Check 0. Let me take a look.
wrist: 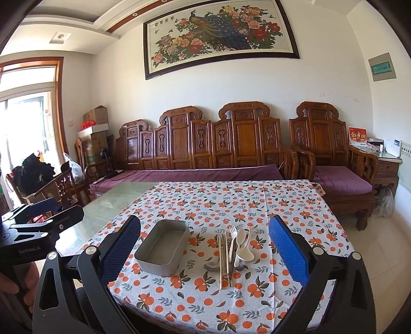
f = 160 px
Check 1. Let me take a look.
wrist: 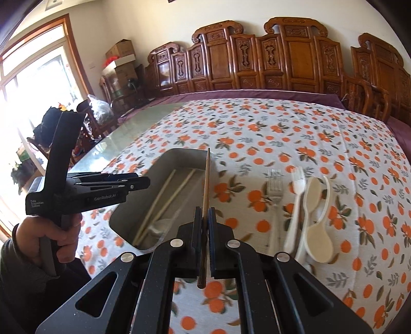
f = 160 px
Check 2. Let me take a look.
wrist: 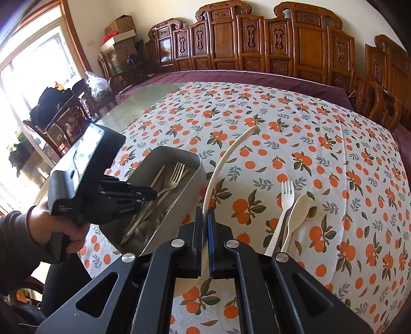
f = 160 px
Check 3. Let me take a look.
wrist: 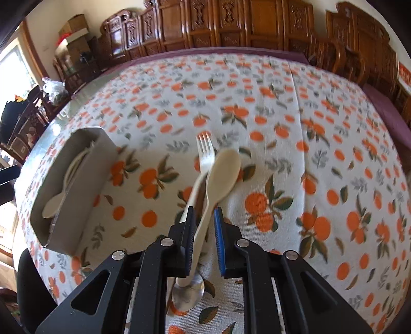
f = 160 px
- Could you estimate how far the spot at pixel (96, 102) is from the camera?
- 41 cm
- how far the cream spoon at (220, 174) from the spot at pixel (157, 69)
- 48 cm
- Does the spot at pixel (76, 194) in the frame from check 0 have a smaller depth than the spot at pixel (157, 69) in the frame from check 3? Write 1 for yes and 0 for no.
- 0
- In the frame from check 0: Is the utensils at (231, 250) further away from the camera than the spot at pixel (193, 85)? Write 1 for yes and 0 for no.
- 0
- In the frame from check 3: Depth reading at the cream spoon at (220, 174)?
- 17 cm
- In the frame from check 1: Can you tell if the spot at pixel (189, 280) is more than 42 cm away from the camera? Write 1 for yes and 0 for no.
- 0
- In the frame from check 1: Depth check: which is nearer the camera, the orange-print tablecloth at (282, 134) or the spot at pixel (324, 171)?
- the spot at pixel (324, 171)
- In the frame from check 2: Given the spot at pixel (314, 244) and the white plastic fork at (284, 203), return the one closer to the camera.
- the spot at pixel (314, 244)
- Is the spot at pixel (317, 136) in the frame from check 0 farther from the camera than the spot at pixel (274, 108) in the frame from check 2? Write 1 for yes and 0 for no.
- 1
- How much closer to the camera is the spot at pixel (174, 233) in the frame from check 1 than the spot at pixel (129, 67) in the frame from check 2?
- 119 cm
